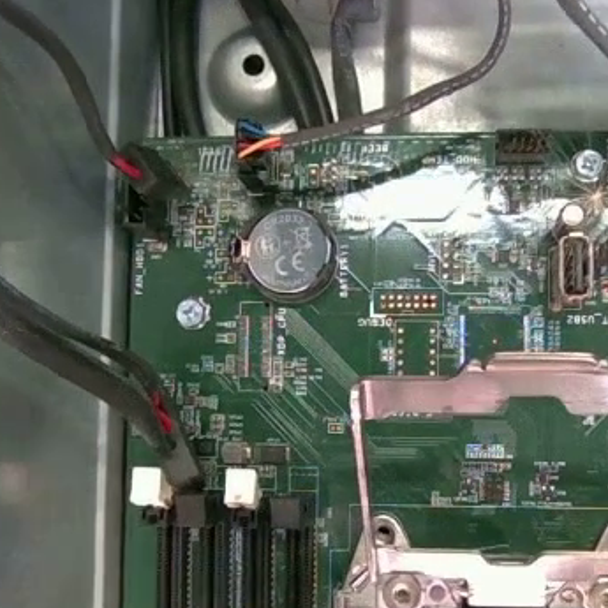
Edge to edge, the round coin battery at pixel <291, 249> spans 0.02 m.
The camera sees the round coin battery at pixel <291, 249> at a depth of 0.16 m.
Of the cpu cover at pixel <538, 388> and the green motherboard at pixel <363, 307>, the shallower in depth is the cpu cover.
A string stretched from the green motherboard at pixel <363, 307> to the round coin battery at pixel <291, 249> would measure 0.02 m.
